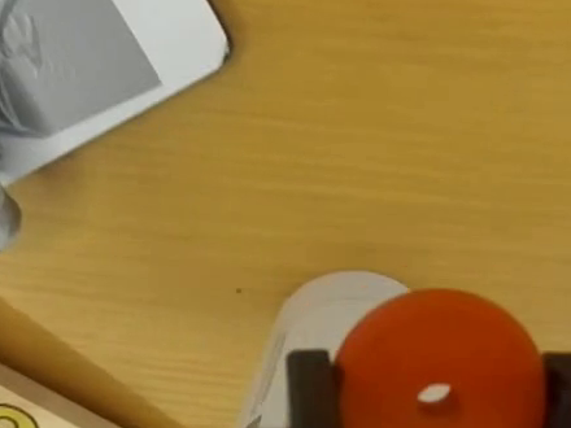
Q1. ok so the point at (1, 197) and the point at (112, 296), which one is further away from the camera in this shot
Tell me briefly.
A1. The point at (112, 296) is the more distant one.

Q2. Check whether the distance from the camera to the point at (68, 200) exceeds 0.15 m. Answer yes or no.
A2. Yes

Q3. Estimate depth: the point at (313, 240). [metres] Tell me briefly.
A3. The depth is 0.331 m.

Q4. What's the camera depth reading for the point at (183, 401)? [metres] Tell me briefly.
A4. Looks like 0.363 m.

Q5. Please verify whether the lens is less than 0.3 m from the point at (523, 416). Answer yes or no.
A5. Yes

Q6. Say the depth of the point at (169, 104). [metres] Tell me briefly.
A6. It's about 0.313 m away.

